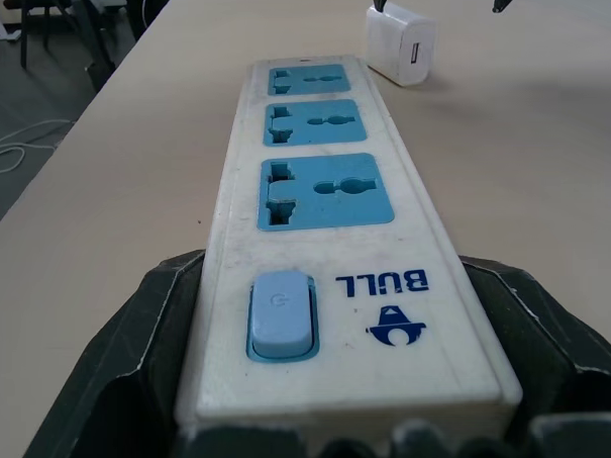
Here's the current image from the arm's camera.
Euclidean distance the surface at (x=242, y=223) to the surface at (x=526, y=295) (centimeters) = 5.8
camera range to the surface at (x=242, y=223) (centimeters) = 9.1
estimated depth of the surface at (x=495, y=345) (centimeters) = 6.6
